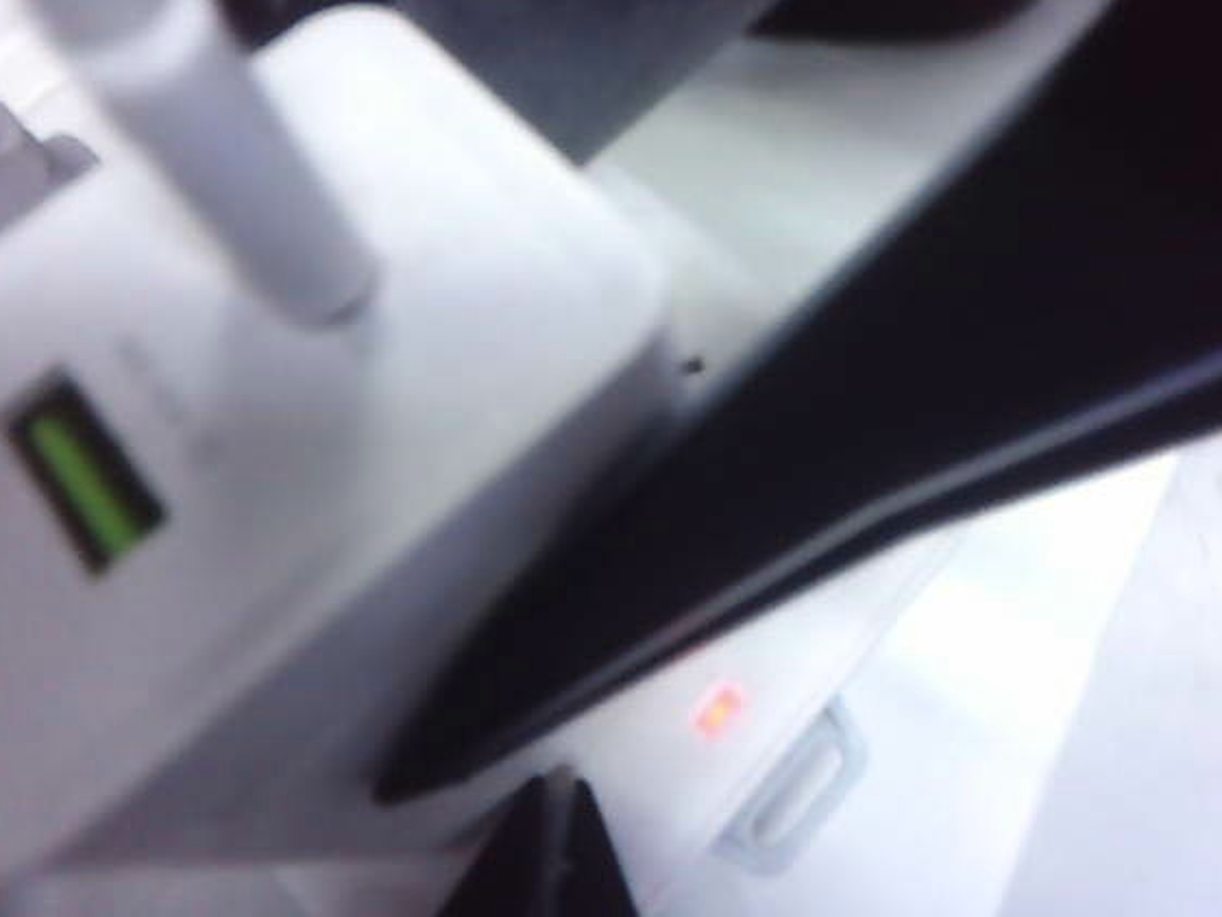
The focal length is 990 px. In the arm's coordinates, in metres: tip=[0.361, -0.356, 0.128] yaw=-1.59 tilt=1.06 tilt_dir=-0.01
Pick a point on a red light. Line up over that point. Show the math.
Red light: pixel (717, 708)
Going straight down, the gripper lands at: (557, 793)
Error right in the image ≈ 0.017 m
Error up in the image ≈ 0.015 m
Image right, in the arm's axes = (cos(yaw), sin(yaw)) = (cos(-1.59), sin(-1.59)) = (-0.019, -1.000)
Image up, in the arm's axes = (-sin(yaw), cos(yaw)) = (1.000, -0.019)
Move = error right * image right + error up * image up = 0.017 * (-0.019, -1.000) + 0.015 * (1.000, -0.019) = (0.015, -0.017) m
Target = tip + move = (0.361, -0.356) + (0.015, -0.017) = (0.376, -0.373) m
Length of the move = sqrt(0.015^2 + (-0.017)^2) = 0.023 m
Lined up before the move (within 0.02 m)? 0.023 >= 0.02, so no
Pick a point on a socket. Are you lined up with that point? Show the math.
Socket: pixel (798, 791)
Going straight down, the gripper lands at: (557, 793)
Error right in the image ≈ 0.029 m
Error up in the image ≈ 0.008 m
Image right, in the arm's axes = (cos(yaw), sin(yaw)) = (cos(-1.59), sin(-1.59)) = (-0.019, -1.000)
Image up, in the arm's axes = (-sin(yaw), cos(yaw)) = (1.000, -0.019)
Move = error right * image right + error up * image up = 0.029 * (-0.019, -1.000) + 0.008 * (1.000, -0.019) = (0.007, -0.029) m
Target = tip + move = (0.361, -0.356) + (0.007, -0.029) = (0.368, -0.385) m
Length of the move = sqrt(0.007^2 + (-0.029)^2) = 0.030 m
Lined up (within 0.02 m)? 0.030 >= 0.02, so no
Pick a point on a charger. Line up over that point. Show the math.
Charger: pixel (269, 484)
Going straight down, the gripper lands at: (557, 793)
Error right in the image ≈ -0.012 m
Error up in the image ≈ 0.007 m
Image right, in the arm's axes = (cos(yaw), sin(yaw)) = (cos(-1.59), sin(-1.59)) = (-0.019, -1.000)
Image up, in the arm's axes = (-sin(yaw), cos(yaw)) = (1.000, -0.019)
Move = error right * image right + error up * image up = -0.012 * (-0.019, -1.000) + 0.007 * (1.000, -0.019) = (0.007, 0.012) m
Target = tip + move = (0.361, -0.356) + (0.007, 0.012) = (0.368, -0.344) m
Length of the move = sqrt(0.007^2 + 0.012^2) = 0.014 m
Lined up before the move (within 0.02 m)? 0.014 < 0.02, so yes
